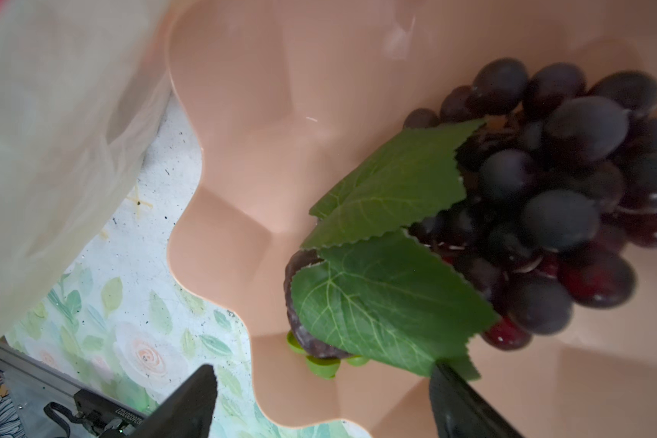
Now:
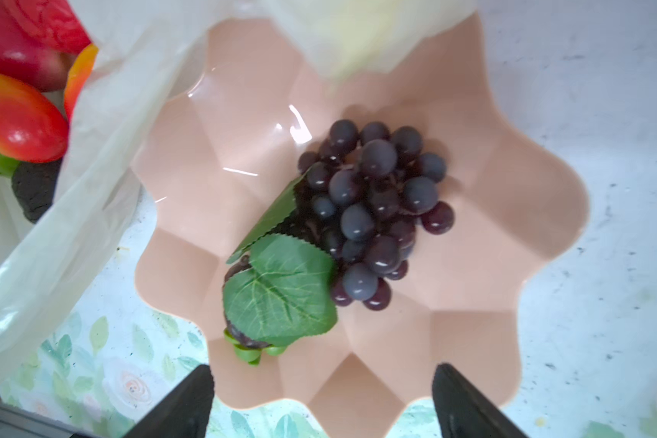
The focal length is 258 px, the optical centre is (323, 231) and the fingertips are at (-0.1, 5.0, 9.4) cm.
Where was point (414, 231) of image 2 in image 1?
[618, 240]
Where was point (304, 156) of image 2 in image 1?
[416, 116]
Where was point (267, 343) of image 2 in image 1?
[338, 358]
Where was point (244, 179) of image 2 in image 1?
[321, 136]
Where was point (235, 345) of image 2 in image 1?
[305, 357]
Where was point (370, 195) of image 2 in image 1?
[562, 184]
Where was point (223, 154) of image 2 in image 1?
[298, 94]
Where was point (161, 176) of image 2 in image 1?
[209, 112]
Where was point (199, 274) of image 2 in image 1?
[246, 252]
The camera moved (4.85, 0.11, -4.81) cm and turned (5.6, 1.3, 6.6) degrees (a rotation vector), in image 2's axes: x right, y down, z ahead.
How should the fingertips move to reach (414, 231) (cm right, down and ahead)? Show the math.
In image 1: (618, 240)
Lens distortion: small
Without the rotation = (618, 240) rotated by (-5.6, -1.3, -6.6) degrees = (606, 232)
Shift in x = 606 - 414 = 192 px
Pixels from centre = 606 - 323 = 283 px
Depth = (focal length * move right - pixels from centre * move ahead) / shift = (258 * 4.85 - 283 * (-4.81)) / 192 = (1251.3 - (-1361.23)) / 192 = 2612.53 / 192 = 13.6 cm
Right of the camera = (x - centre x) * depth / focal length = (414 - 323) * 13.6 / 258 = 4.8 cm
Down from the camera = (y - centre y) * depth / focal length = (231 - 231) * 13.6 / 258 = 0.0 cm
From the fingertips = (right, down, depth) - fingertips = (4.8, 0.0, 13.6) - (-0.1, 5.0, 9.4) = (4.9, -5.0, 4.2) cm
Between the fingers? no
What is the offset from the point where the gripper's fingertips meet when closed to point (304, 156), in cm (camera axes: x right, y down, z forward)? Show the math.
In image 1: (416, 116)
Lens distortion: small
Without the rotation = (416, 116) rotated by (-5.6, -1.3, -6.6) degrees = (394, 137)
Shift in x = 394 - 304 = 90 px
Pixels from centre = 394 - 323 = 71 px
Depth = (focal length * move right - pixels from centre * move ahead) / shift = (258 * 4.85 - 71 * (-4.81)) / 90 = (1251.3 - (-341.51)) / 90 = 1592.81 / 90 = 17.7 cm
Right of the camera ≈ -1.3 cm
Down from the camera ≈ -4.8 cm
From the fingertips = (right, down, depth) - fingertips = (-1.3, -4.8, 17.7) - (-0.1, 5.0, 9.4) = (-1.2, -9.8, 8.3) cm
Between the fingers? no
